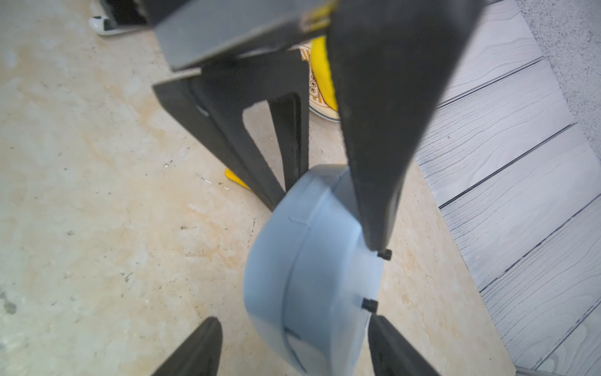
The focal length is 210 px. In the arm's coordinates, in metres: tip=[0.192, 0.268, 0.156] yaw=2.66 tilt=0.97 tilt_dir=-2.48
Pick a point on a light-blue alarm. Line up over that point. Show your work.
Light-blue alarm: at (308, 276)
Where the gripper would land: (222, 304)
Error right in the picture ≈ -0.011 m, ignoring height (the point only appears right of the landing spot because of the viewpoint)
Error up in the picture ≈ 0.015 m
Picture right, in the arm's axes = (cos(yaw), sin(yaw)) = (cos(2.66), sin(2.66)) = (-0.886, 0.463)
Picture up, in the arm's axes = (-sin(yaw), cos(yaw)) = (-0.463, -0.886)
Move = error right · picture right + error up · picture up = -0.011 · (-0.886, 0.463) + 0.015 · (-0.463, -0.886) = (0.003, -0.018) m
Goal = tip + move = (0.192, 0.268) + (0.003, -0.018) = (0.195, 0.250) m
Distance to move = √(0.003² + (-0.018)²) = 0.018 m
Lined up already (within 0.02 m)? 0.018 < 0.02, so yes
